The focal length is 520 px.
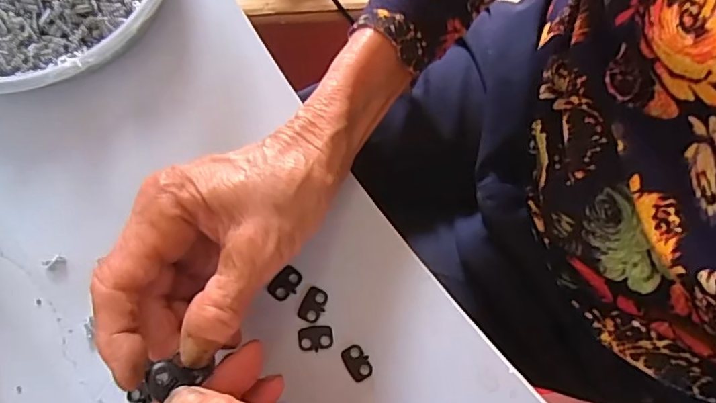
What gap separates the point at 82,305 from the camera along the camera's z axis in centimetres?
27.8

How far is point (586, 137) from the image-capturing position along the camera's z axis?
1.086 ft

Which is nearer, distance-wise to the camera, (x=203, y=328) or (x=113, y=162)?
(x=203, y=328)

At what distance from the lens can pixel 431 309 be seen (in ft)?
0.921

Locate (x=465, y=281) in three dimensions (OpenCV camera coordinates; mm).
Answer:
(87, 65, 422)

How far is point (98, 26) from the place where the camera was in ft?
0.949

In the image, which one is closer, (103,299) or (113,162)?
(103,299)

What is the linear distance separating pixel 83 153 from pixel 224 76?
89mm

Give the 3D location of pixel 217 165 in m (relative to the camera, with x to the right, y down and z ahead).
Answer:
(-0.062, -0.016, 0.231)

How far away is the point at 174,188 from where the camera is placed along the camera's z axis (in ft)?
0.725

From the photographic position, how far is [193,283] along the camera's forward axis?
10.01 inches

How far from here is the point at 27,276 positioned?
0.278 metres

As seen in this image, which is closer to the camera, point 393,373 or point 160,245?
point 160,245

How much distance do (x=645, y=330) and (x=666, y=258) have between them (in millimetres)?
74

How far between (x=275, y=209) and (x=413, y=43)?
0.397 feet

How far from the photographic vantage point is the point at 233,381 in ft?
0.752

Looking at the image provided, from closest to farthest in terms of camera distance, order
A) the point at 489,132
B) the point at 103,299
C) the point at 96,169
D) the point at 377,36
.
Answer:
the point at 103,299, the point at 377,36, the point at 96,169, the point at 489,132

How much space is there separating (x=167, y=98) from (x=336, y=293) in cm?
14.6

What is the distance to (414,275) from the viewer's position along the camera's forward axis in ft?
0.933

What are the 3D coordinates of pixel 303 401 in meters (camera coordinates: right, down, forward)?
(-0.028, 0.103, 0.267)

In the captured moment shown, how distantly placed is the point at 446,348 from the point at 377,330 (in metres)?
0.038

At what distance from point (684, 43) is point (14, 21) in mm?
339

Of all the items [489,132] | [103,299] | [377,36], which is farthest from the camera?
[489,132]
